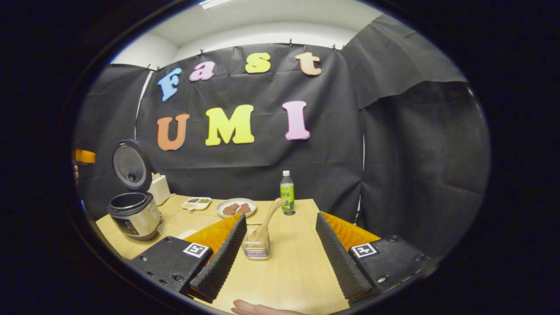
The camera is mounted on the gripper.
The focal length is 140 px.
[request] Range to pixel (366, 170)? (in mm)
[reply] I'd say 843 mm.
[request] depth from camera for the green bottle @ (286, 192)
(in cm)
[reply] Roughly 59.6 cm from the viewpoint.
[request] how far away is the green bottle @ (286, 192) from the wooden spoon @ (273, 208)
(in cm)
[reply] My estimate is 23.2 cm.
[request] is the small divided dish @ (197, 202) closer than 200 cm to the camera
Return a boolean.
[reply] true
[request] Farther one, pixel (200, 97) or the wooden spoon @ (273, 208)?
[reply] Pixel (200, 97) is deeper.
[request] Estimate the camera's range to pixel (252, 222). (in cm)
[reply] About 52.0 cm from the camera.
